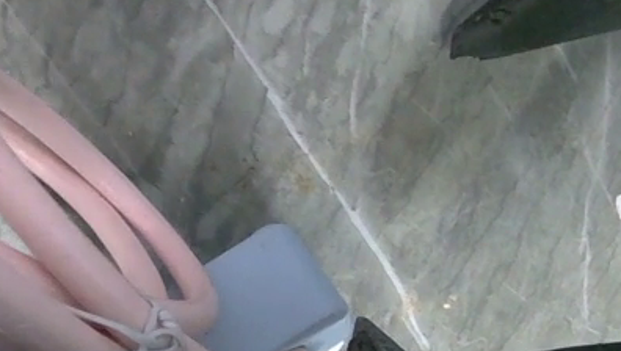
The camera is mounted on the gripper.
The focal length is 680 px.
Query: Along the viewing direction, how far away is the spot at [522, 123]? Use cm.
Result: 20.8 cm
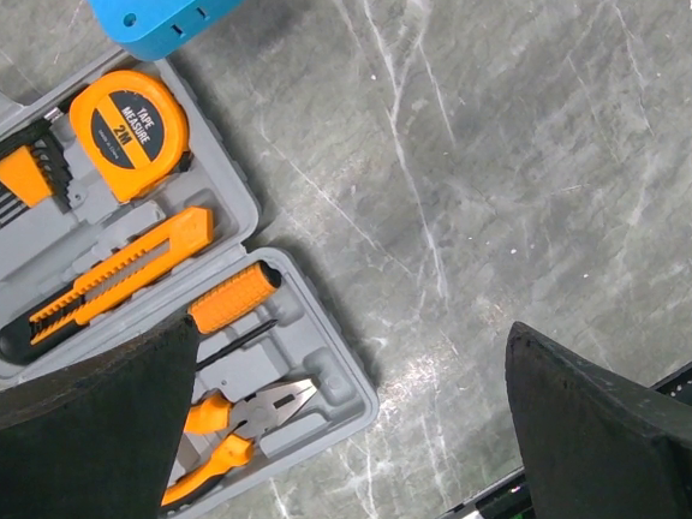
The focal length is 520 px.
Query: Along the viewing direction, how far away is the spot at [687, 69]? Use cm.
Result: 26.8 cm
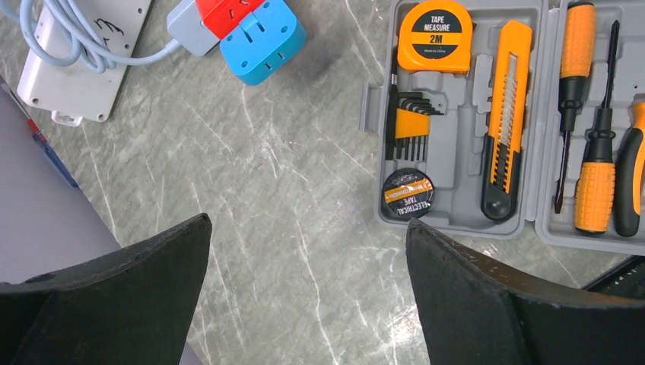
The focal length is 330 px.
Query: Along the viewing direction, how far away is the spot at [365, 69]? Use cm.
Result: 31.4 cm
